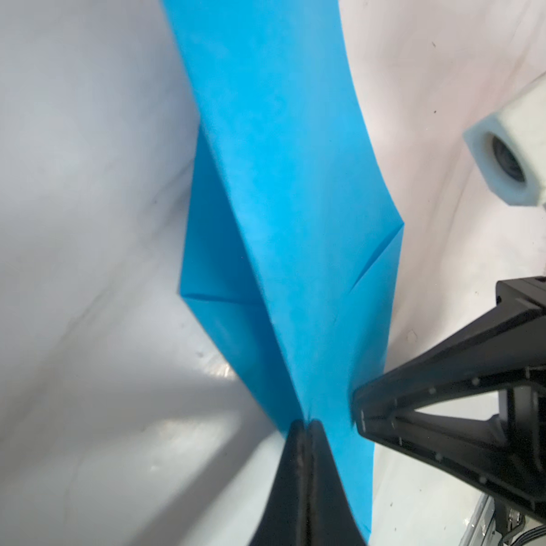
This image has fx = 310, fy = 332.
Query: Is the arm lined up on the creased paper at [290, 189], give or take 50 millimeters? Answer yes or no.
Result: no
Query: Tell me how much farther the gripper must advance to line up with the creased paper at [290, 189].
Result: The axial distance from the jaws to the creased paper at [290, 189] is 23 millimeters.
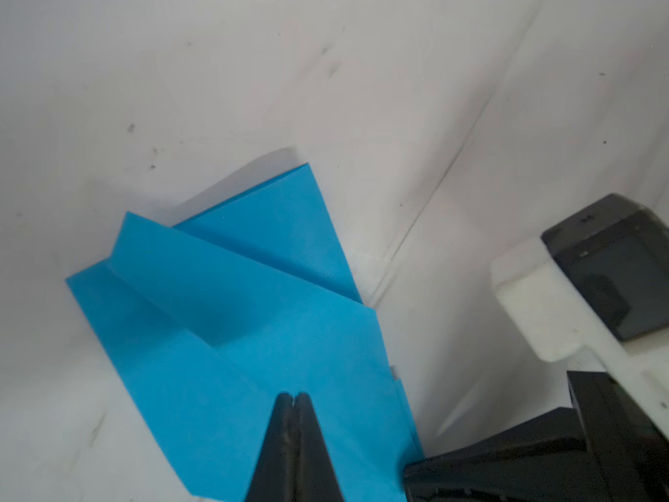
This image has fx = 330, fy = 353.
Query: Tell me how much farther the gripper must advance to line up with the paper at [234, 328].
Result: The axial distance from the jaws to the paper at [234, 328] is 38 millimeters.
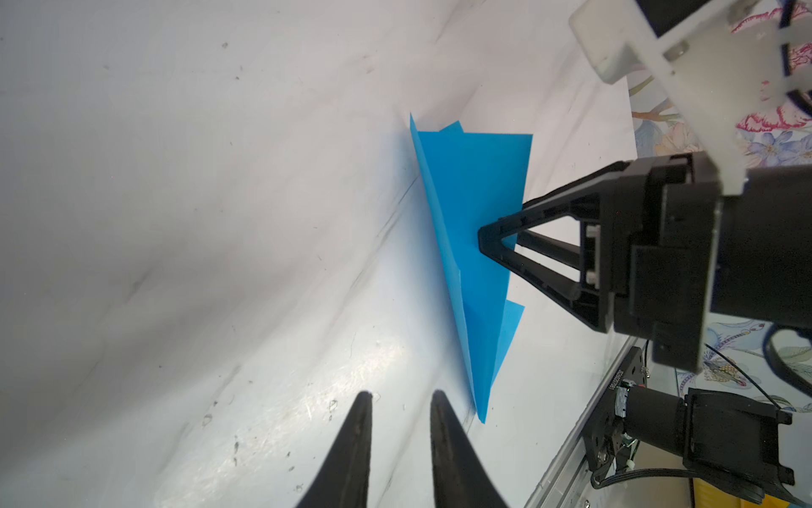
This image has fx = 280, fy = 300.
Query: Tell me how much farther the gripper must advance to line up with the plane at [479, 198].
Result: The axial distance from the jaws to the plane at [479, 198] is 113 millimeters.
